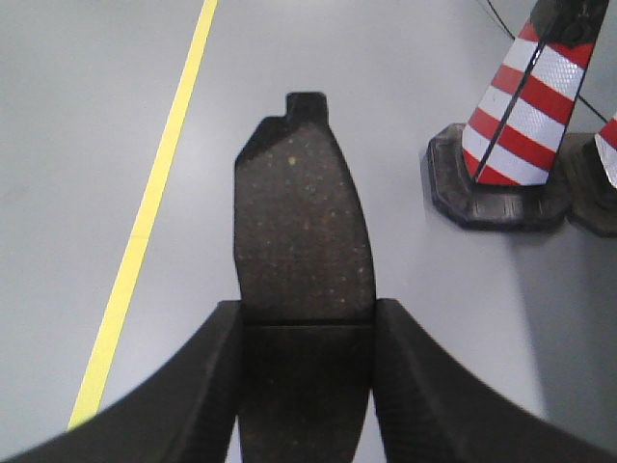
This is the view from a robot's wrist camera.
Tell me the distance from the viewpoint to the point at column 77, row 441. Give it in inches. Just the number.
3

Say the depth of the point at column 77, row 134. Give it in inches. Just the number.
62

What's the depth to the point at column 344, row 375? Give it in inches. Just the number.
5

